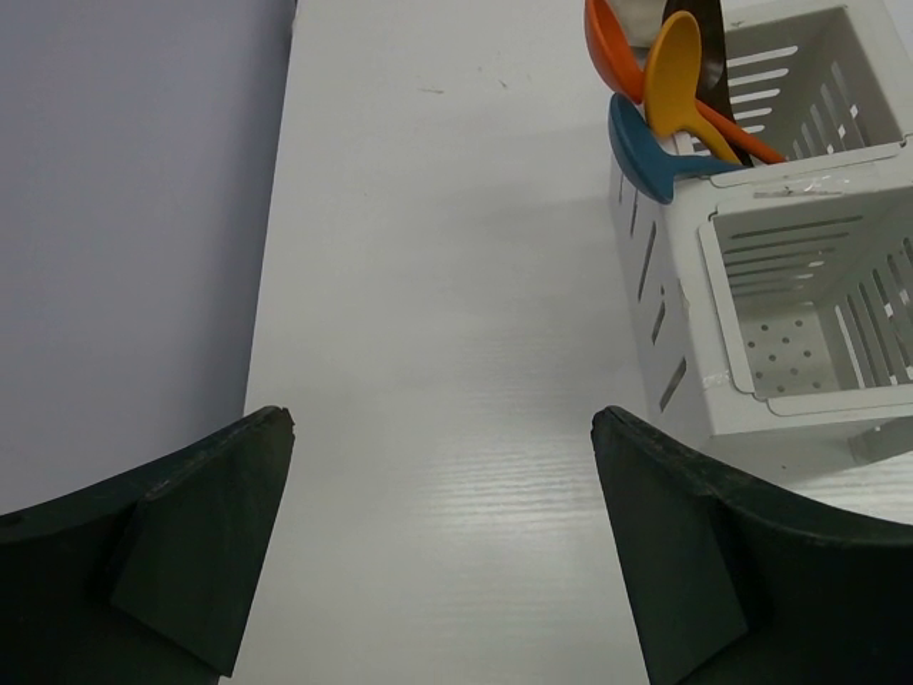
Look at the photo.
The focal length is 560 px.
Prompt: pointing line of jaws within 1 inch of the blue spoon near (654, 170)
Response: no

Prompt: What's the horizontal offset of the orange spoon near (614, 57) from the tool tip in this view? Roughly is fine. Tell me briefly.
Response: Best guess: 2 inches right.

